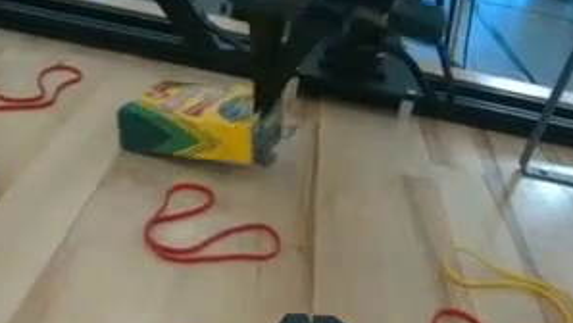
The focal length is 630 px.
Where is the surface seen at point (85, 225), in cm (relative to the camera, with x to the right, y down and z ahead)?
(-11.3, 3.6, 34.3)

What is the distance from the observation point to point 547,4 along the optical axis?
4.32 m

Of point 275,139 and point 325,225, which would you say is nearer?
point 325,225

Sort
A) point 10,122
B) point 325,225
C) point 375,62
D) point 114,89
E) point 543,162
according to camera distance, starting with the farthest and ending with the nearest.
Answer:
point 375,62 > point 543,162 > point 114,89 > point 10,122 > point 325,225

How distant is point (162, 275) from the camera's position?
12.57 inches

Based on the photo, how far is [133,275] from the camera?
1.032ft

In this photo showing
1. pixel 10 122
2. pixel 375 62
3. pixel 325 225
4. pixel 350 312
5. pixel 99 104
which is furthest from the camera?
pixel 375 62

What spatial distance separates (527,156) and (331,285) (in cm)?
26.5

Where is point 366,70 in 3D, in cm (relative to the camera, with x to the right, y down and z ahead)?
(7.3, -8.3, 59.7)

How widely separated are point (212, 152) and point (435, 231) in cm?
15.8

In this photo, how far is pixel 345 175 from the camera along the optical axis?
463 millimetres

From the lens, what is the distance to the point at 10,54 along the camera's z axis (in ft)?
1.76

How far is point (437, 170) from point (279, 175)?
140 mm

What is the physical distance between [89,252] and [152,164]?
108mm

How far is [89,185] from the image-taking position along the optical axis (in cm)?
38.2

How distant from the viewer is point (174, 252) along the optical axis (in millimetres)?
338

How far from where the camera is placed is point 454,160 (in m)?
0.53

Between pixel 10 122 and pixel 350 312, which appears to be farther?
pixel 10 122

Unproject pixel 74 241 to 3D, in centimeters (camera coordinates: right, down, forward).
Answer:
(-11.5, 4.3, 32.9)

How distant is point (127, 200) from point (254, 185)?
0.09 m

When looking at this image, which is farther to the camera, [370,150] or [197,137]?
[370,150]

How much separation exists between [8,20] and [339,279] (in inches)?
16.74

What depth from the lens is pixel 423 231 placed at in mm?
415
